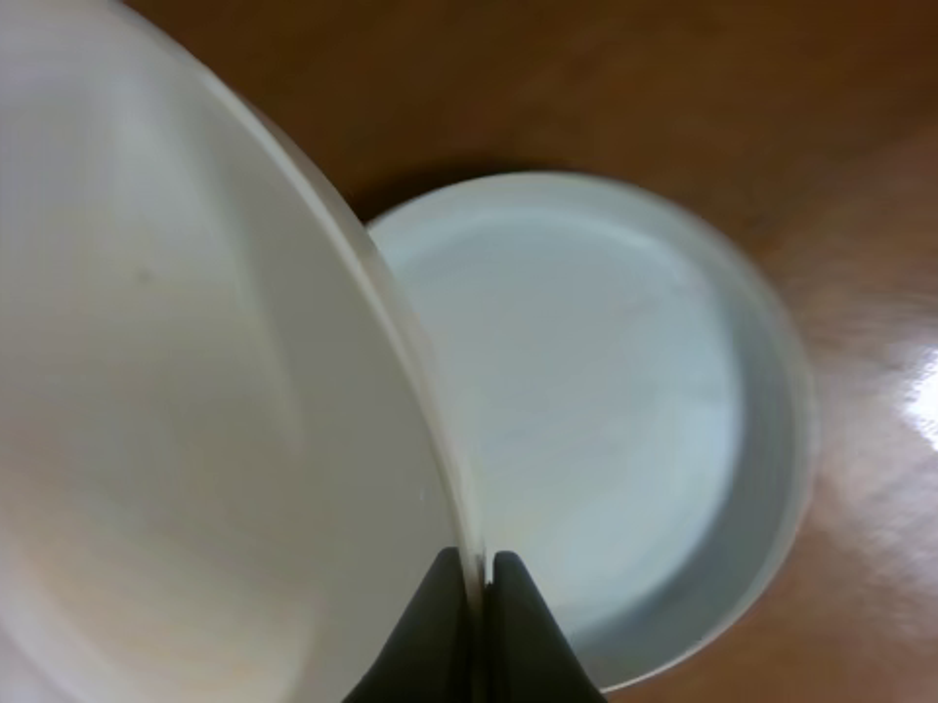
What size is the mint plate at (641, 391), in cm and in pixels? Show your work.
Physical size: about 18.4 cm
Edges: (541, 172), (713, 637)
Size in pixels = sqrt((713 - 541)^2 + (637 - 172)^2) = 496 px
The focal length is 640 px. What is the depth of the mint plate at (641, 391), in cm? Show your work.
Depth = focal length * physical size / size in pixels = 640 * 18.4 / 496 = 23.7 cm
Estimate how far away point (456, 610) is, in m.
0.073
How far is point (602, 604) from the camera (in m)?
0.243
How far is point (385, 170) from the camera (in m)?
0.223
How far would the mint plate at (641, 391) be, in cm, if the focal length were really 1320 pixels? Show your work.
Depth = focal length * physical size / size in pixels = 1320 * 18.4 / 496 = 49.0 cm
